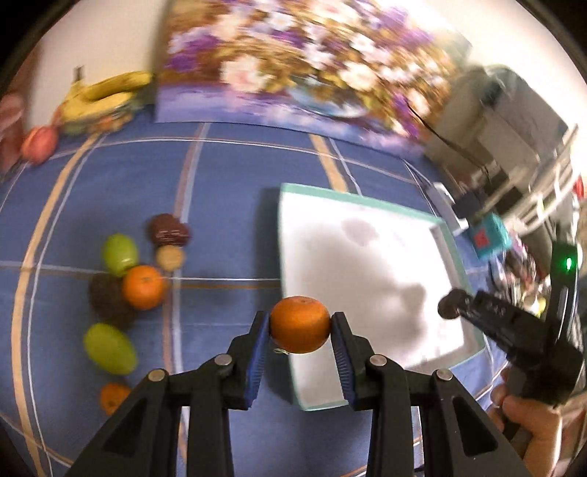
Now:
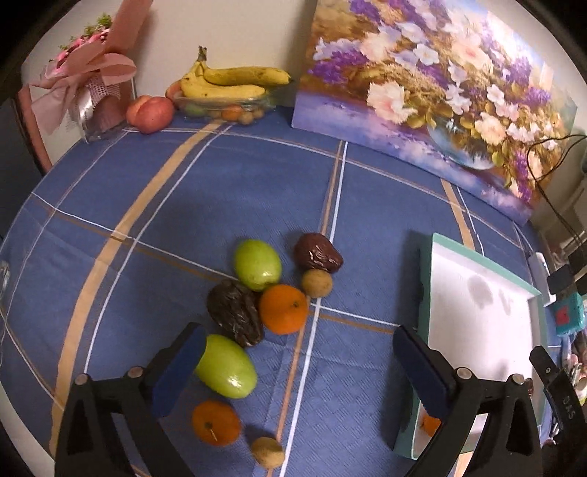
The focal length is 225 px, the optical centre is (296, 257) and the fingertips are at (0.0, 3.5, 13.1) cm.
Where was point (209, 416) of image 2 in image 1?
[111, 396]
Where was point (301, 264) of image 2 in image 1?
[155, 244]
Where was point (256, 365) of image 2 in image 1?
[136, 343]
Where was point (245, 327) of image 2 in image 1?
[118, 312]
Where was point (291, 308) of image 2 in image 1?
[144, 285]
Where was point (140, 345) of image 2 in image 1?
[60, 353]
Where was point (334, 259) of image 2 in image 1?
[178, 232]
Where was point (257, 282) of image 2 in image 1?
[119, 270]
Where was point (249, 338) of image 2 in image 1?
[123, 320]
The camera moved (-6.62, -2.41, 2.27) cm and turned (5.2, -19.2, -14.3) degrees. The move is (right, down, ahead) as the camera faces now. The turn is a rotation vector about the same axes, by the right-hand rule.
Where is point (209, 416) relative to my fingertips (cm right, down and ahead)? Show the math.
In image 1: (111, 396)
Lens distortion: too large to triangulate
Estimated depth ≈ 11.6 cm
Right of the camera ≈ -5.9 cm
Down from the camera ≈ 10.7 cm
Offset = (right, down, depth) − fingertips = (-5.9, 10.7, 11.6) − (0.0, 3.5, 13.1) = (-5.9, 7.2, -1.5) cm
Is that point where the fingertips would close? no
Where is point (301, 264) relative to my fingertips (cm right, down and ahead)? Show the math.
In image 1: (155, 244)
Lens distortion: too large to triangulate
Estimated depth ≈ 19.8 cm
Right of the camera = (x − centre x) × depth / focal length = (301 − 296) × 19.8 / 225 = 0.4 cm
Down from the camera = (y − centre y) × depth / focal length = (264 − 257) × 19.8 / 225 = 0.6 cm
Offset = (right, down, depth) − fingertips = (0.4, 0.6, 19.8) − (0.0, 3.5, 13.1) = (0.4, -2.9, 6.7) cm
Is that point where the fingertips would close? no
